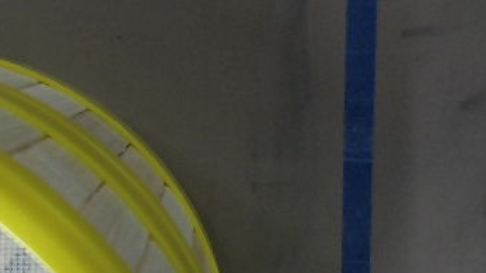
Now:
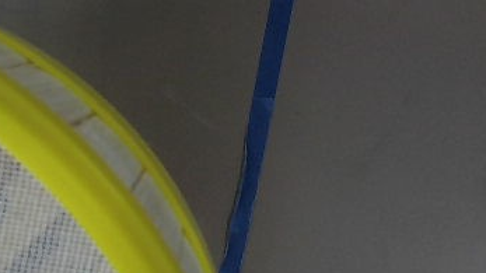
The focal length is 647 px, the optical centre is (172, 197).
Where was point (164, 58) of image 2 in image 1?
out of view
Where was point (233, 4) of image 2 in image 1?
out of view
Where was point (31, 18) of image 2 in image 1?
out of view
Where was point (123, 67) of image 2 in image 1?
out of view
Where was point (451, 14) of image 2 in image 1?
out of view
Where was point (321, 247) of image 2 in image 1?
out of view
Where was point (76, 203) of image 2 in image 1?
moved
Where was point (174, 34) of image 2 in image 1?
out of view
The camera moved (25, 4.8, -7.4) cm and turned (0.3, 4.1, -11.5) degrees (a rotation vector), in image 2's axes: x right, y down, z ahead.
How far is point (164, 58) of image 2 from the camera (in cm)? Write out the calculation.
Match in image 1: out of view, so can't triangulate
Estimated depth ≈ 29.2 cm
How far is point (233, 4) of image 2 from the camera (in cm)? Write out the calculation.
Match in image 1: out of view, so can't triangulate
Estimated depth ≈ 28.6 cm
